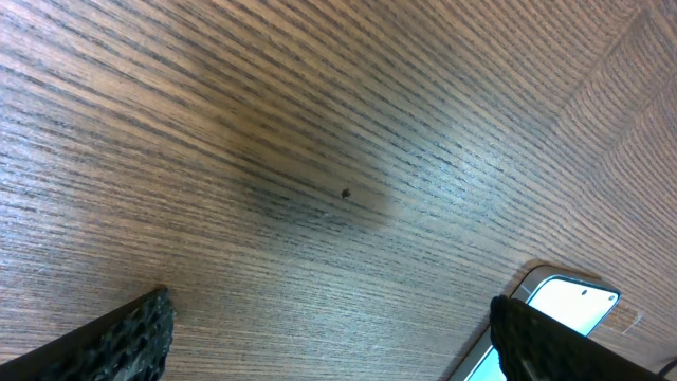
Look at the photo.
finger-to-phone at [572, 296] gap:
13.1 cm.
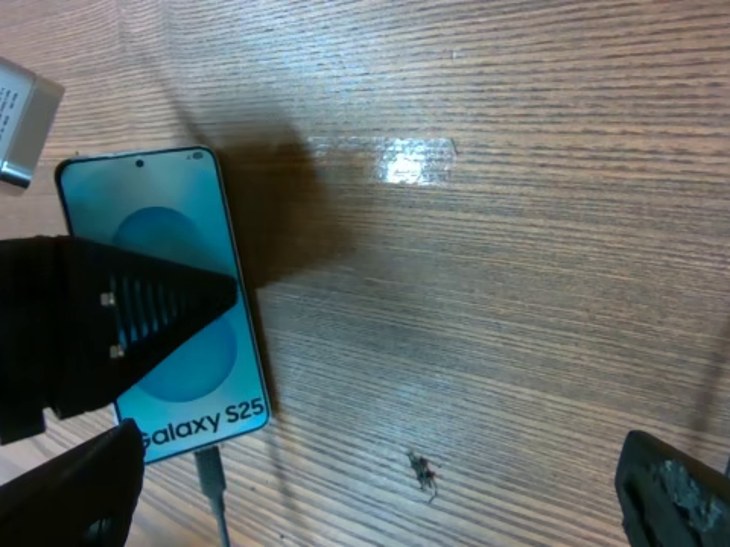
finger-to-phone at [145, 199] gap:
17.5 cm.
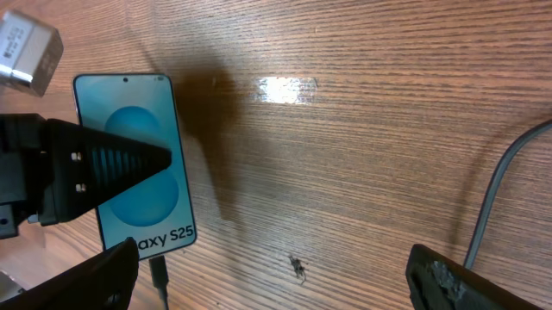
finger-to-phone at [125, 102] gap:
15.6 cm.
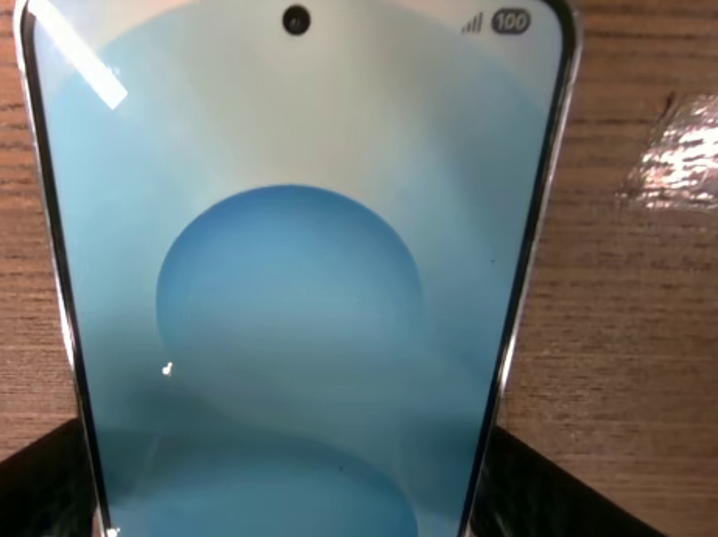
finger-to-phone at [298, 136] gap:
5.9 cm.
